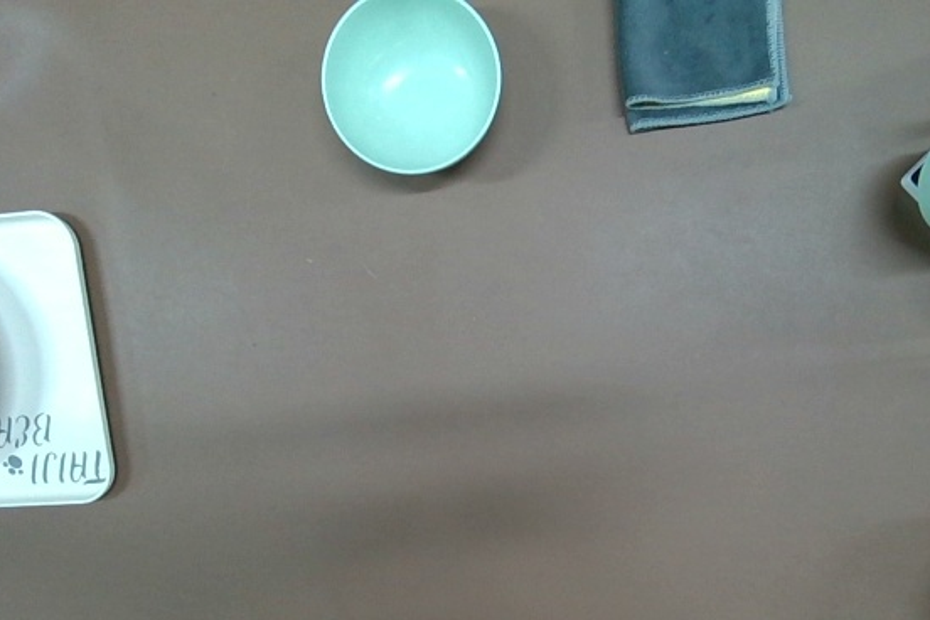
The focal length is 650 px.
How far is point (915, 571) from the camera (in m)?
0.537
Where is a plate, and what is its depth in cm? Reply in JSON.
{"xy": [49, 442], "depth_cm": 60.4}
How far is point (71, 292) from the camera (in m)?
0.578
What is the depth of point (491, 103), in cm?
49.3
